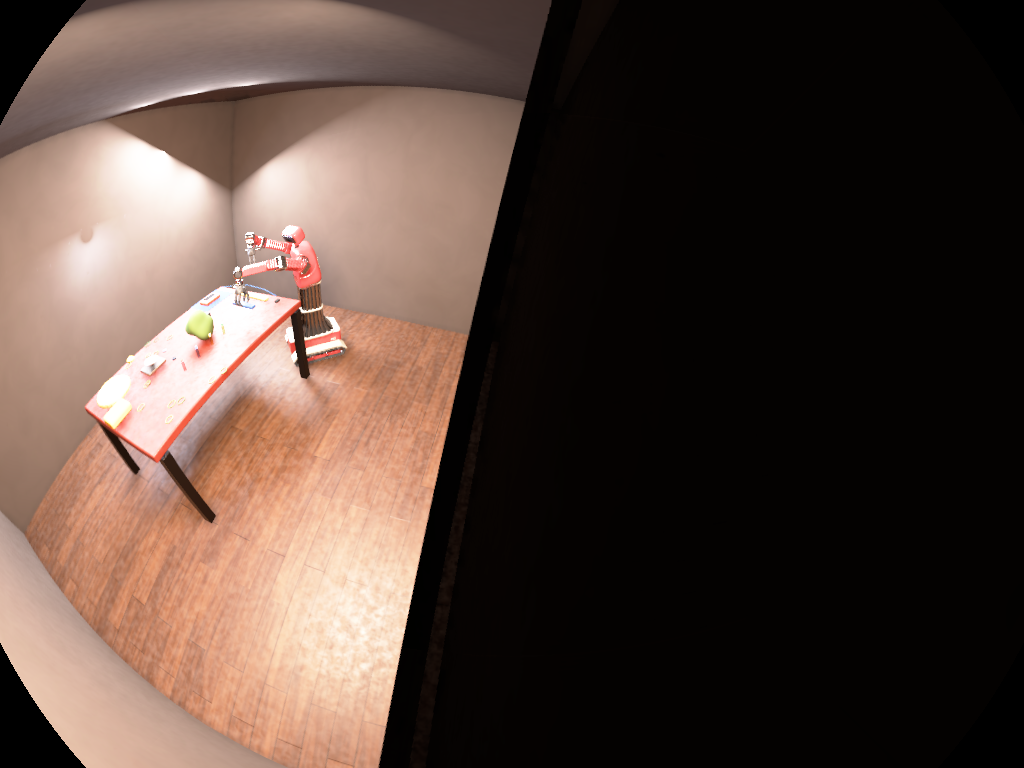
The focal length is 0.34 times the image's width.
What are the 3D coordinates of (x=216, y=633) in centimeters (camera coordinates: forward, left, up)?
(105.7, 166.2, -140.3)

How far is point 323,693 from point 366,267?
12.346ft

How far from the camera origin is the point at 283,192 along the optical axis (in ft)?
9.322

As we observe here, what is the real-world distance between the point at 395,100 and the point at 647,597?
3672 millimetres

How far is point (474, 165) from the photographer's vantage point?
2.732m

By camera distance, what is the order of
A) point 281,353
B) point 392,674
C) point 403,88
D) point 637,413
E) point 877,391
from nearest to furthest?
point 877,391
point 637,413
point 392,674
point 403,88
point 281,353

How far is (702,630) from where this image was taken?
0.244ft

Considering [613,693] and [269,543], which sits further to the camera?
[269,543]

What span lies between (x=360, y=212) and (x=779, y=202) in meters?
3.793

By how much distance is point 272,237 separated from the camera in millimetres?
3172

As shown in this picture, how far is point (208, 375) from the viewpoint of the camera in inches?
61.02

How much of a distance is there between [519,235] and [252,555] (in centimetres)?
340.9

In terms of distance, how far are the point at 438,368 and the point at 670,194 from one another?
3249 millimetres

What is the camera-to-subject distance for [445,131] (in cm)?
252.7

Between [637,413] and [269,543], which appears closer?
[637,413]

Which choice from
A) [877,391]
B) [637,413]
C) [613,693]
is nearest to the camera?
[877,391]

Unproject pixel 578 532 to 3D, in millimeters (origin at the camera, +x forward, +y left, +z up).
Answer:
(202, -42, -94)

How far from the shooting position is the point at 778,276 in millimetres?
80

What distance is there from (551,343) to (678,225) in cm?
31.4

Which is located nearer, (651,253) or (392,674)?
(651,253)

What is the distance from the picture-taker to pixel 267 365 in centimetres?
274.7

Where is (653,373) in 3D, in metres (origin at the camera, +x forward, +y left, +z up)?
(0.158, -0.068, 0.005)

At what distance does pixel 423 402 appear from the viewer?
114.67 inches
